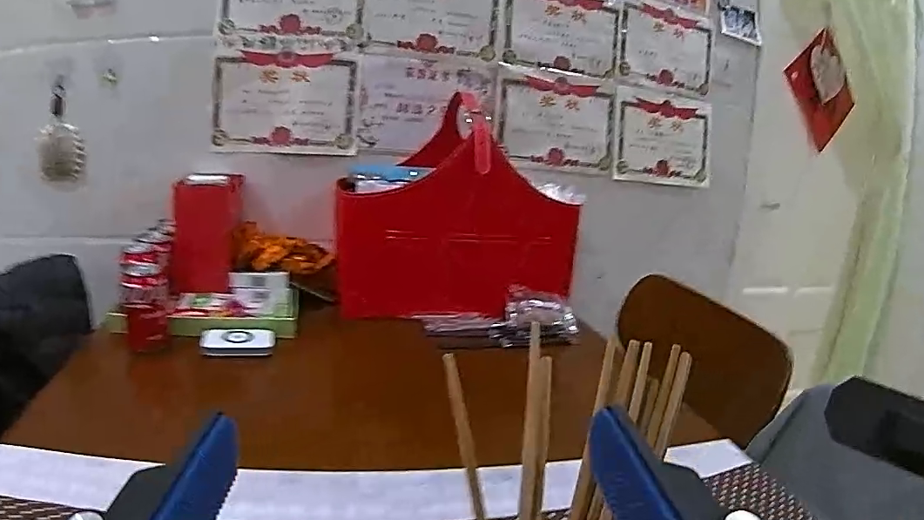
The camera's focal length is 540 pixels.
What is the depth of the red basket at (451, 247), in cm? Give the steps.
Physical span ≈ 40.4 cm
Opposite edges: (334, 217), (575, 199)
Span in pixels = √((575 − 334)² + (217 − 199)²) = 242 px
Depth = focal length × physical span ÷ span in pixels = 540 × 40.4 ÷ 242 = 90.1 cm
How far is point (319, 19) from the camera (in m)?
0.905
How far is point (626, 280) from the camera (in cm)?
118.3
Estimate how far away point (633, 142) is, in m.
1.087
